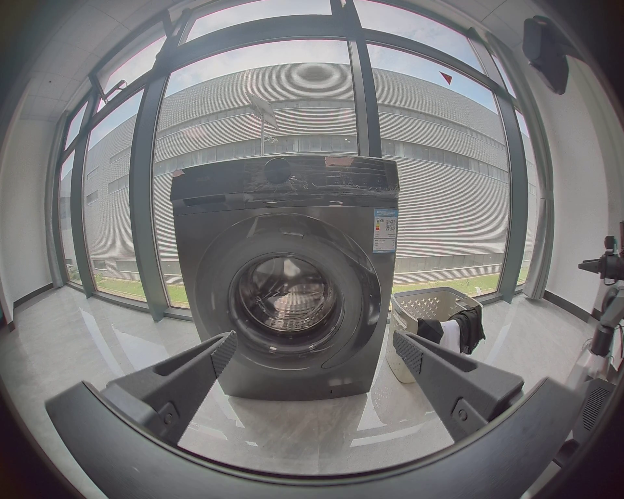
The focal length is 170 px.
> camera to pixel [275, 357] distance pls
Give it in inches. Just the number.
18.1
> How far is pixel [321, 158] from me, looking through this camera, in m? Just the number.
0.360
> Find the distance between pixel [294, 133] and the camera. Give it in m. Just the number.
0.837
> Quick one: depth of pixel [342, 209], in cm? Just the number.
38.0
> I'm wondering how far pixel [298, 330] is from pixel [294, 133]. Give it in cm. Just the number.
98.0
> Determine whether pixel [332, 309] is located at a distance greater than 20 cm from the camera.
Yes.
